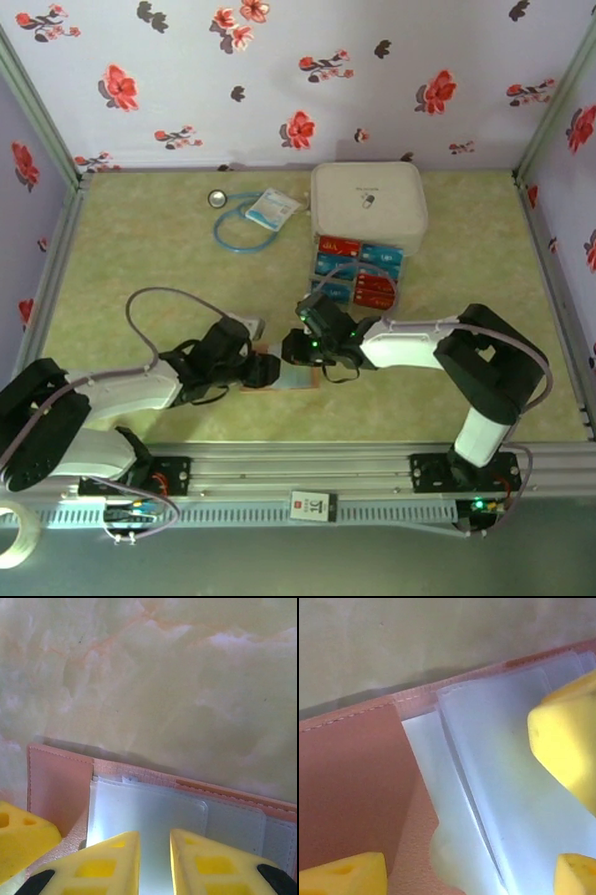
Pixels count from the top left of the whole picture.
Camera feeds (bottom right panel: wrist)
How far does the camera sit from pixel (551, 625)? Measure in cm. 13.7 cm
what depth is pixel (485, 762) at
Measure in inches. 4.6 in
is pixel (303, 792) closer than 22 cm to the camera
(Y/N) Y
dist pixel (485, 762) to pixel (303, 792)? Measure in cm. 5.7 cm
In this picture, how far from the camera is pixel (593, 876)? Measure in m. 0.074 m
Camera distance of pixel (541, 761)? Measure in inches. 4.1 in
